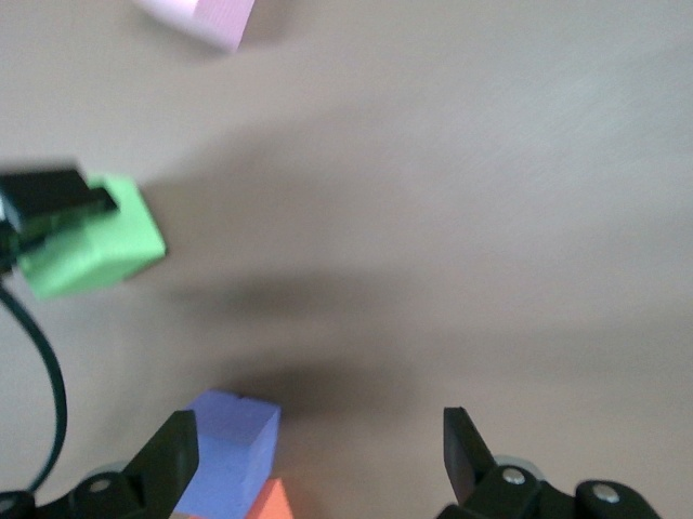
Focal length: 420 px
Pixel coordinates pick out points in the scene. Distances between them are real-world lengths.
Judging from the image, how far is point <204, 478> from point <622, 131>? around 33.7 cm
Judging from the image, how far is point <599, 25> from point <247, 81>? around 23.0 cm
Judging from the image, how far is point <149, 80> from point <106, 348>? around 21.0 cm
Let me know the depth of point <185, 378>. around 32.6 cm
Identify the one closer to the camera: point <204, 478> or point <149, 80>. point <204, 478>
